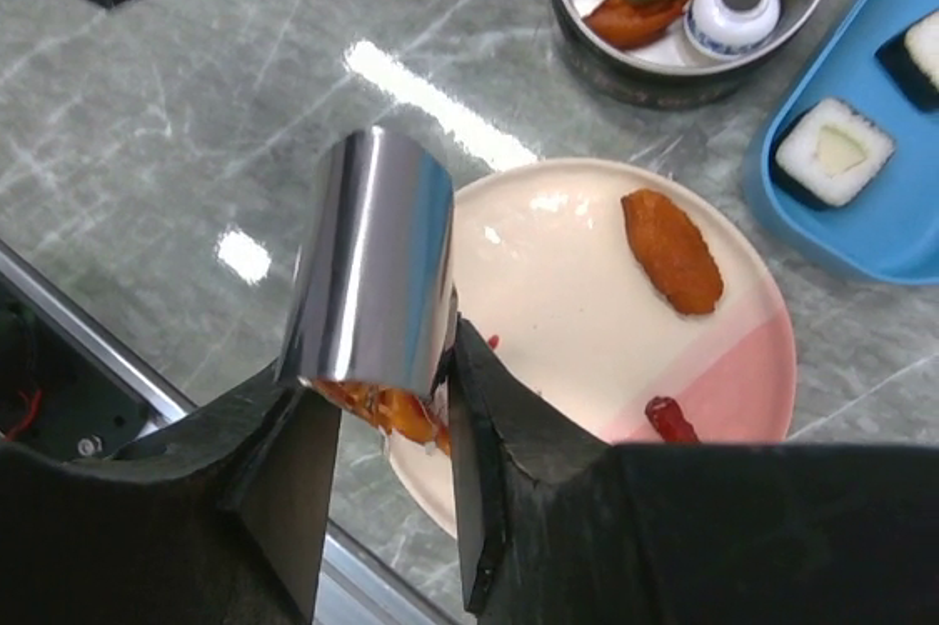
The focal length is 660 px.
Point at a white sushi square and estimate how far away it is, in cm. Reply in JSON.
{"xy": [833, 154], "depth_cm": 29.7}
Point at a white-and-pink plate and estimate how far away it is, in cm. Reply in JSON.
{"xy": [551, 280], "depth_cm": 33.7}
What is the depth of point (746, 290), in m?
0.32
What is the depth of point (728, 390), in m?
0.32
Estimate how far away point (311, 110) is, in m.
0.37
